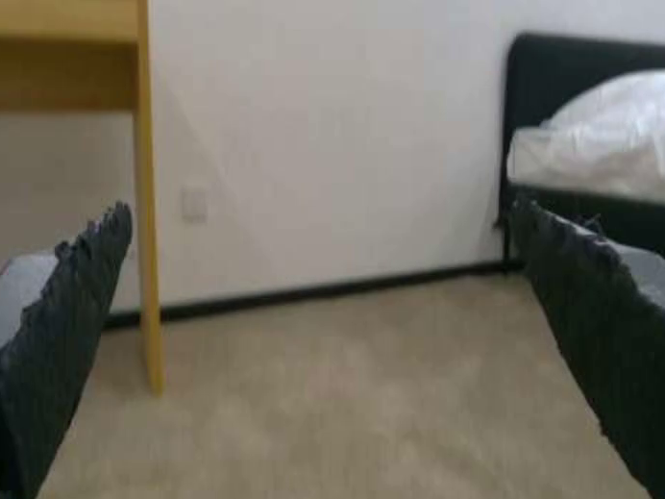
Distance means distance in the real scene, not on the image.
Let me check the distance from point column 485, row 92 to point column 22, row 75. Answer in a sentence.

The direct distance between point column 485, row 92 and point column 22, row 75 works out to 1.80 metres.

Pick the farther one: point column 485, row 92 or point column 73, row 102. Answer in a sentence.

Between point column 485, row 92 and point column 73, row 102, the one lying at greater depth is point column 485, row 92.

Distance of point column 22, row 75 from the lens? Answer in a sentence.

The distance from the camera to point column 22, row 75 comes out to 1.27 metres.

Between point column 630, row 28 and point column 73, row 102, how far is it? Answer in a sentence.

Point column 73, row 102 and point column 630, row 28 are 2.58 metres apart.

